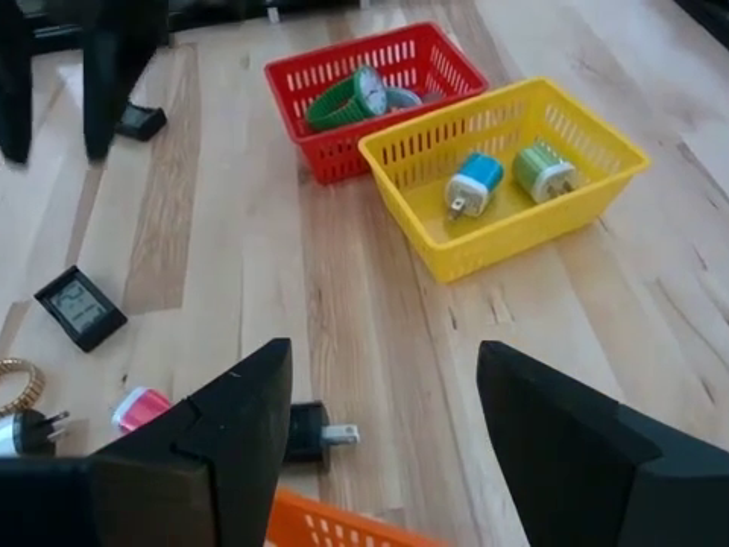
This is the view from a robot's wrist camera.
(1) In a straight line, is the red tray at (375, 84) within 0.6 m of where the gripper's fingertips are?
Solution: Yes.
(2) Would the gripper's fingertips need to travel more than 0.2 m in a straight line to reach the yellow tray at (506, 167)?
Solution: Yes.
